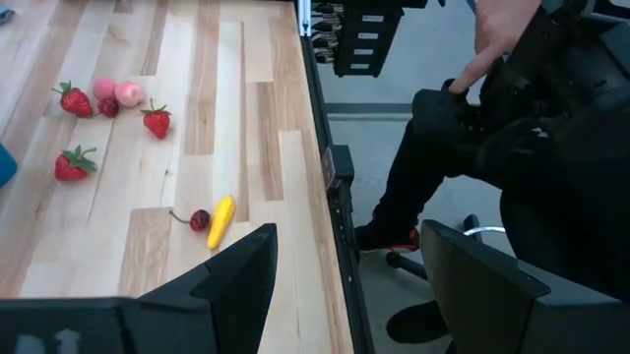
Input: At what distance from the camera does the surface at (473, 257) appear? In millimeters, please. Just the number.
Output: 76
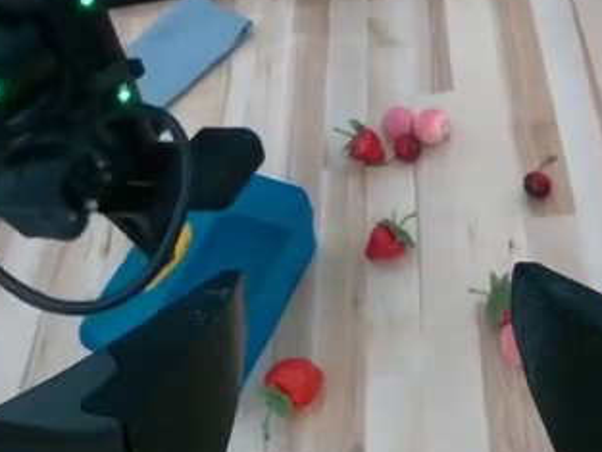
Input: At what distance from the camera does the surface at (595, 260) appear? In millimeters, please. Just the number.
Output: 490
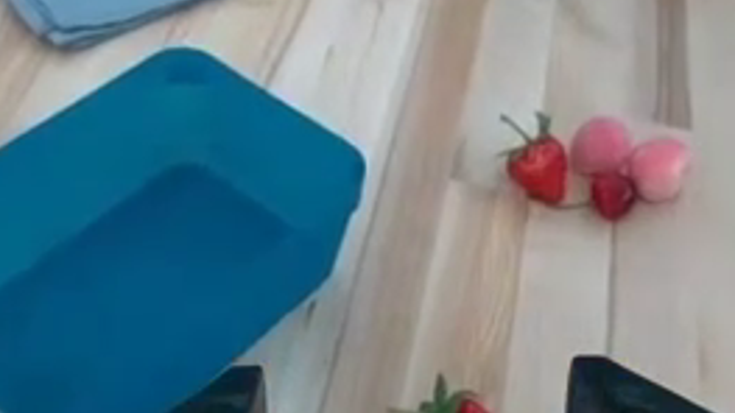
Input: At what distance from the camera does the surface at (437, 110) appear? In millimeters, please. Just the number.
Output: 526
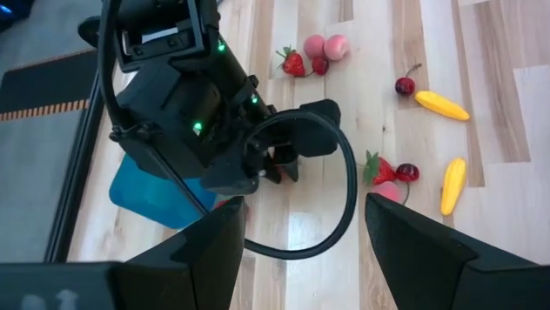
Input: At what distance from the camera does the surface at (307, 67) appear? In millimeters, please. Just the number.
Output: 422
